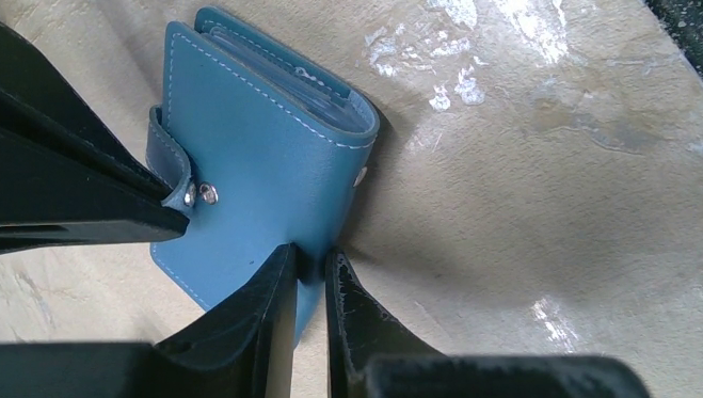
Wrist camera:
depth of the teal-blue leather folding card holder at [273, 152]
around 5.2in
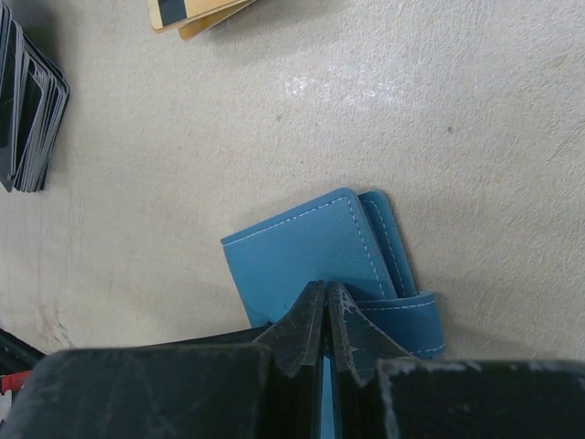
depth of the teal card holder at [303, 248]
around 6.2in
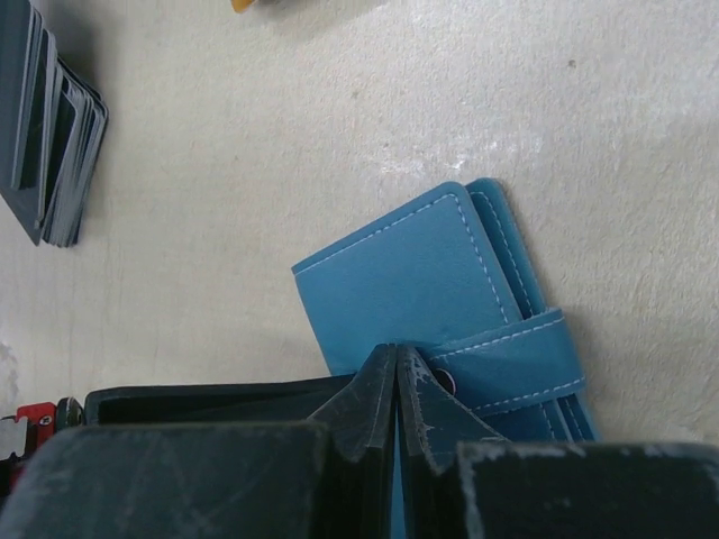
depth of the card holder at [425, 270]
around 5.8in
